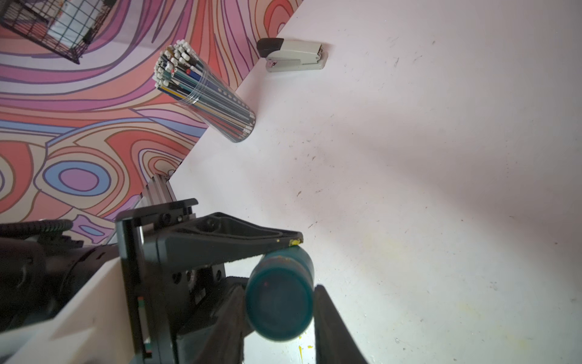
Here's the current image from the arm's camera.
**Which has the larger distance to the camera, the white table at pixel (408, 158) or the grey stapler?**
grey stapler

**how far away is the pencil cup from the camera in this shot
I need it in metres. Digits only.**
0.364

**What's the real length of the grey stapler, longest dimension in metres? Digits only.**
0.146

